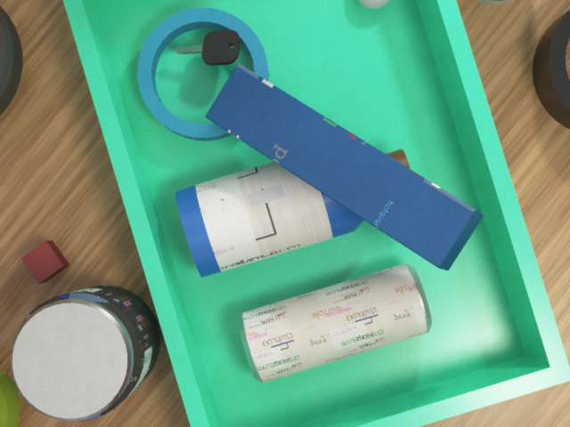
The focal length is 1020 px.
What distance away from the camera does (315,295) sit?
2.405 ft

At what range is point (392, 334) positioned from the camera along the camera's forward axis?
2.377 ft

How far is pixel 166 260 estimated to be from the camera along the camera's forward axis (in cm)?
74.1

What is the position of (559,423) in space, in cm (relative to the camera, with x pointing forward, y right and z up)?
(77.2, 20.8, -16.0)

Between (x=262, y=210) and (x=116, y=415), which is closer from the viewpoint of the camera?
(x=262, y=210)

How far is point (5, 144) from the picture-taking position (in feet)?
2.550

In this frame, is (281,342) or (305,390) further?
(305,390)

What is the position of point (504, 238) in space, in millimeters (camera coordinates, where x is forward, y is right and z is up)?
(721, 155, -18)

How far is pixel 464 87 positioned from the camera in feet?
2.308

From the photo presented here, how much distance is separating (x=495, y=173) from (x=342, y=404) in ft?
0.692

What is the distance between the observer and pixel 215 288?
77.2 cm

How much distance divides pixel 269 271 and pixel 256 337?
2.71 inches

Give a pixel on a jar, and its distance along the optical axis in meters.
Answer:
[84,352], 0.640 meters

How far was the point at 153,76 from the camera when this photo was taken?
76.5 cm

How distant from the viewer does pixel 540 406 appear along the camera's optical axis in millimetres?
772

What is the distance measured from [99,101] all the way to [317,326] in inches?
8.58

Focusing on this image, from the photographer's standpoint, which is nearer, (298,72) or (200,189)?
(200,189)

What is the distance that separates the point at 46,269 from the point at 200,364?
133 mm

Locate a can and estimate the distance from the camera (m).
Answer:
(335, 323), 0.718 m
